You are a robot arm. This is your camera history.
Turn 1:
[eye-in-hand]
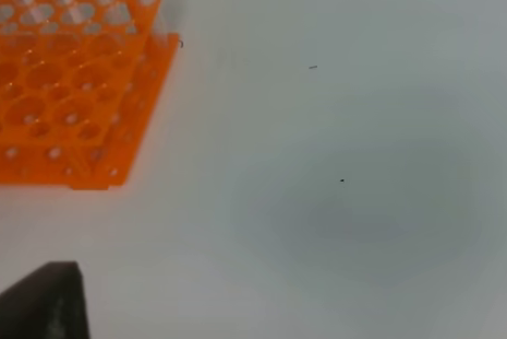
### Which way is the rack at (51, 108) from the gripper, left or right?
Left

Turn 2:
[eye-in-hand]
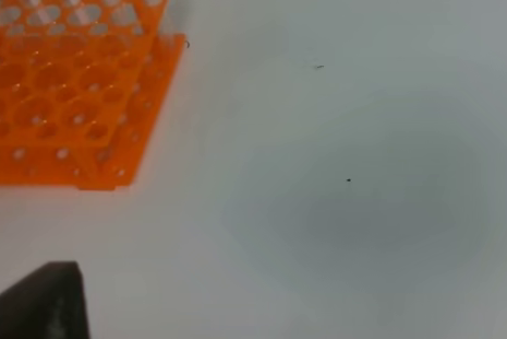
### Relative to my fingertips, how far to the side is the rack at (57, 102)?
Left by 18.7 centimeters

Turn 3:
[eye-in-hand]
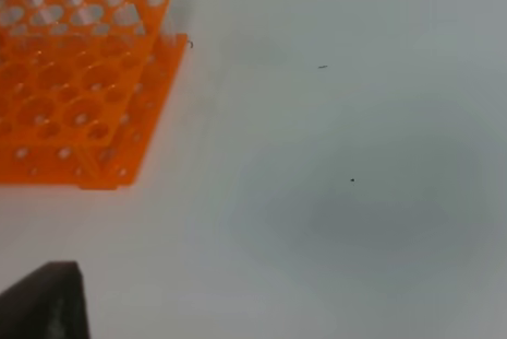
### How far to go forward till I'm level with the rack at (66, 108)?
34.2 centimeters

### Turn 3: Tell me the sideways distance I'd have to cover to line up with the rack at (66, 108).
Left by 17.8 centimeters

